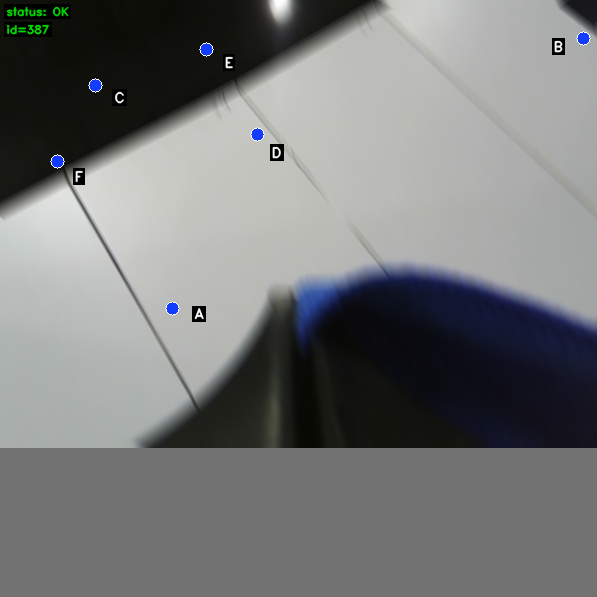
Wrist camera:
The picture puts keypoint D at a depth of 92 cm.
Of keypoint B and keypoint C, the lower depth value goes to keypoint B.
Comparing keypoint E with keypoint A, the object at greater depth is keypoint E.
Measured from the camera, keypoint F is 232 cm away.
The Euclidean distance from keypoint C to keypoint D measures 190 cm.
